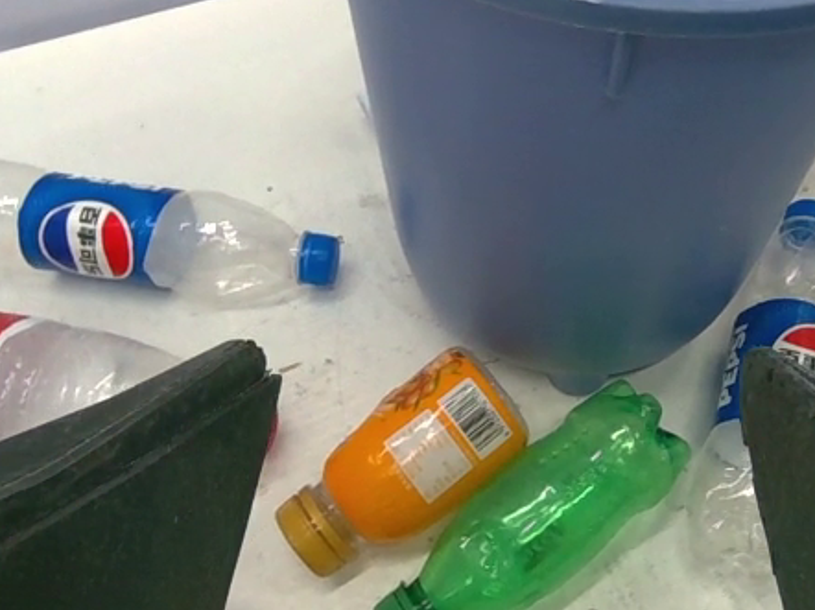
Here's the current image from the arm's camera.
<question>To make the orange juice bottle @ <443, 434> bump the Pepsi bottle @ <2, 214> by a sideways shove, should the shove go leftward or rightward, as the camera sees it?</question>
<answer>leftward</answer>
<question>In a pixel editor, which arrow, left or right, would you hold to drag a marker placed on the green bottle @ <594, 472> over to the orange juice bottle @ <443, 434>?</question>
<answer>left</answer>
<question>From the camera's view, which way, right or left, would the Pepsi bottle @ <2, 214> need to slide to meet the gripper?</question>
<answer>right</answer>
